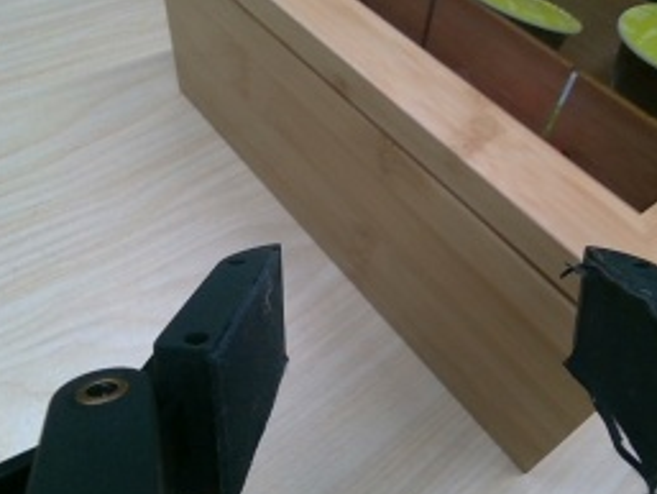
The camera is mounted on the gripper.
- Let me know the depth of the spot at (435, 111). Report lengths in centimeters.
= 14.3
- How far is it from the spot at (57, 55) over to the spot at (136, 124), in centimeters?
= 6.8
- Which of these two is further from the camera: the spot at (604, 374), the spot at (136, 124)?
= spot at (136, 124)
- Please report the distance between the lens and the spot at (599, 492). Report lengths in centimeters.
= 16.6
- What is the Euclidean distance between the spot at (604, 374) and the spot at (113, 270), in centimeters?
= 17.6
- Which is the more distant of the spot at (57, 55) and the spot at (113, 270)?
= spot at (57, 55)
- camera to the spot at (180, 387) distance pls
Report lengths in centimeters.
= 7.0
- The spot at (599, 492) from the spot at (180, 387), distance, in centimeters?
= 15.4
